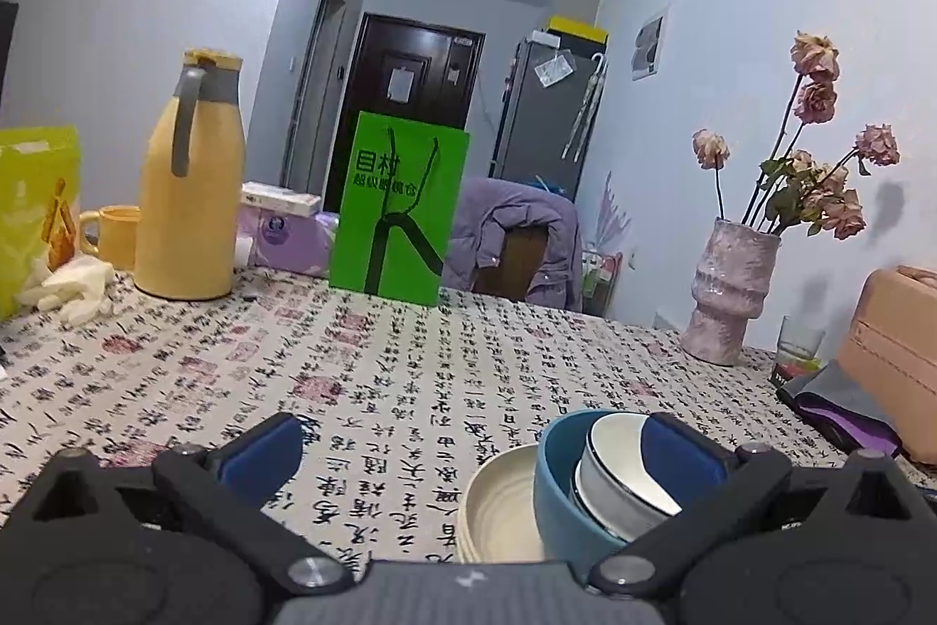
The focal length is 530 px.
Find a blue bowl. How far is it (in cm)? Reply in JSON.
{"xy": [572, 536], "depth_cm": 24.0}
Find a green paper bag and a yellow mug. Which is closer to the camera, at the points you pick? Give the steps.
Green paper bag: at (406, 167), depth ≈ 78.7 cm
Yellow mug: at (114, 247), depth ≈ 64.5 cm
Depths: 64.5 < 78.7
Closer: yellow mug
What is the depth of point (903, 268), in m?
0.683
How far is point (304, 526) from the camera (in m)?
0.310
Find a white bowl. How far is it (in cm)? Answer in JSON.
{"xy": [619, 491], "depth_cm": 24.0}
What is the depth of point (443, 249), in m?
0.820
